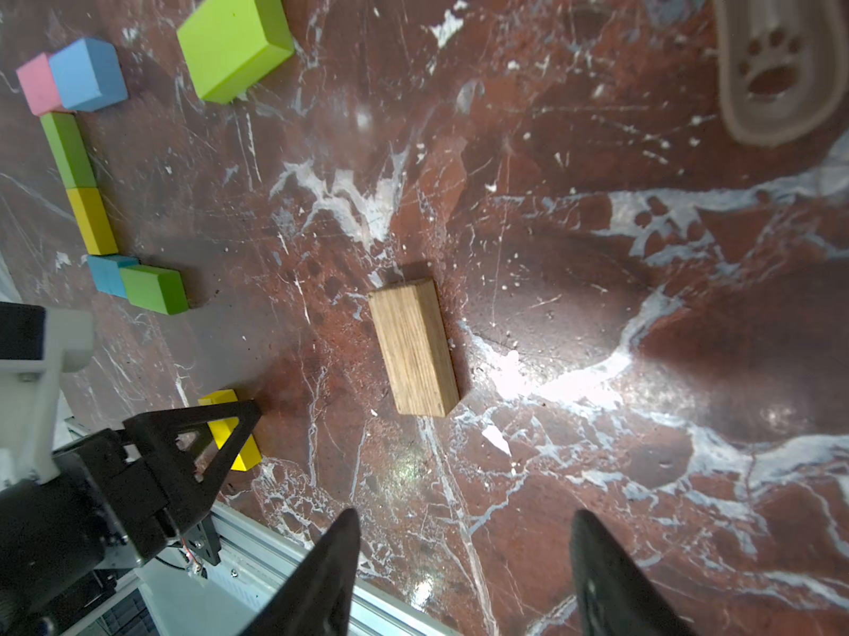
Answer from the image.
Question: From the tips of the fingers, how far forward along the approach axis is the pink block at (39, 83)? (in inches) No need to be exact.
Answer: About 9 in along the axis.

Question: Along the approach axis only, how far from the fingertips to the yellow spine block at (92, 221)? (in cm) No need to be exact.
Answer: 23 cm in the pointing direction.

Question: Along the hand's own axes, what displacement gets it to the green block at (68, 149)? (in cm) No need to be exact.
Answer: The hand-frame displacement from the fingertips to the green block at (68, 149) is 31 cm to the left, 7 cm up and 24 cm forward.

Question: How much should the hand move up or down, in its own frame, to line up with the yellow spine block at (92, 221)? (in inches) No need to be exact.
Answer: For the arm to point straight at the yellow spine block at (92, 221), its up/down shift in the end effector's frame is 1 in up.

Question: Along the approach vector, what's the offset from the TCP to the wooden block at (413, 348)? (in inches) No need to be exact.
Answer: Looks like 3 in.

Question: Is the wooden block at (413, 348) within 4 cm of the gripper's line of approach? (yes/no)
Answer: Yes

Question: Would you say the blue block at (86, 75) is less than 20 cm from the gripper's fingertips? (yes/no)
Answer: No

